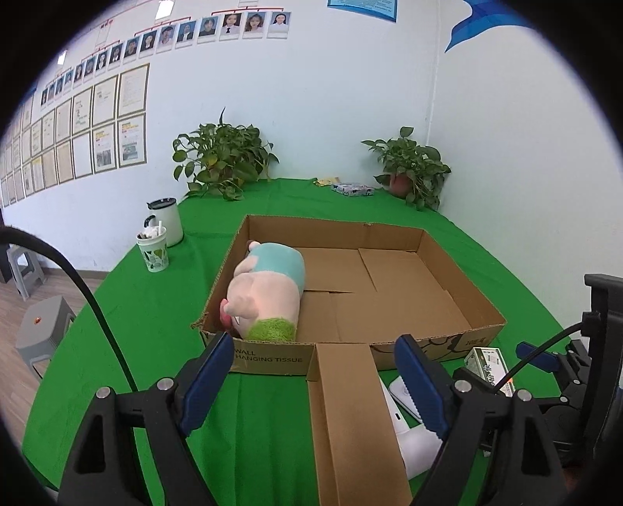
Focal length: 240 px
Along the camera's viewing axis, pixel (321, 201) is 0.905 m out.
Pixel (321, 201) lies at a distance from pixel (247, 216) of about 0.474 m.
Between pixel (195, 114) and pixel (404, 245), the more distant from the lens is pixel (195, 114).
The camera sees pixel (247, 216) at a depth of 0.489 m.
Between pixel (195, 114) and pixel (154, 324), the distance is 1.115 m.
